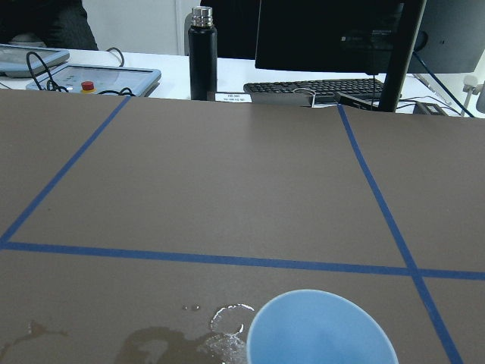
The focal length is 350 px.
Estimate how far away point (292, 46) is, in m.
0.719
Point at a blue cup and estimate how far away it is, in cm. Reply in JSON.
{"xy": [305, 326], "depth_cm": 21.4}
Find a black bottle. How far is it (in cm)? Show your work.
Position in the image: (202, 33)
Edge pixels: (189, 53), (216, 53)
Span in pixels = 216 - 189 = 27 px
Real span ≈ 6.6 cm
Depth = focal length * real span / span in pixels = 350 * 6.6 / 27 = 85.6 cm
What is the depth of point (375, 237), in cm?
37.0
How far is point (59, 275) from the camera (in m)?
0.310
